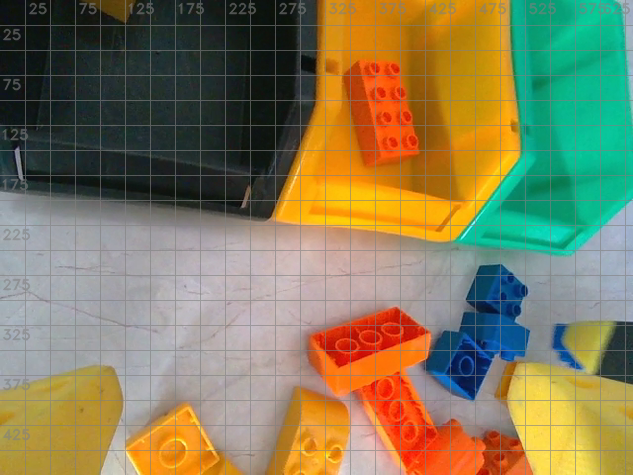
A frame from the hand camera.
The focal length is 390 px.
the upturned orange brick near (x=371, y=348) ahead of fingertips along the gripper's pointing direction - 99 mm
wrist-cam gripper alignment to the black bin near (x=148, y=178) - 71 mm left and 22 mm up
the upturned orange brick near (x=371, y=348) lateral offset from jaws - 33 mm right
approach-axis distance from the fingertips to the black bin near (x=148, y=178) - 94 mm
